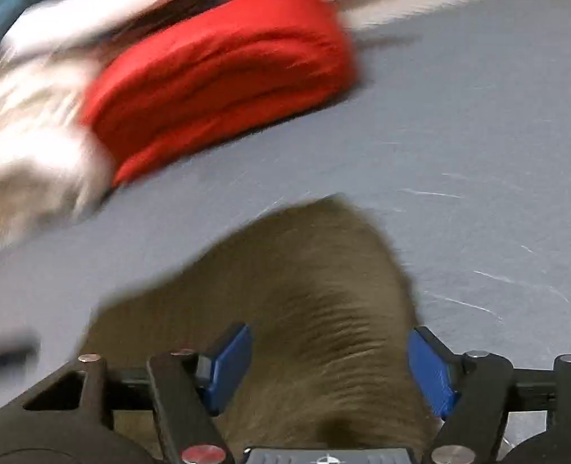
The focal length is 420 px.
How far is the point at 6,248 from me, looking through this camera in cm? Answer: Somewhere near 112.7 centimeters.
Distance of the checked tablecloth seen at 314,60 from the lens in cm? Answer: No checked tablecloth in view, so I can't say.
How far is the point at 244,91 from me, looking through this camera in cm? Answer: I'd estimate 76.7 centimeters.
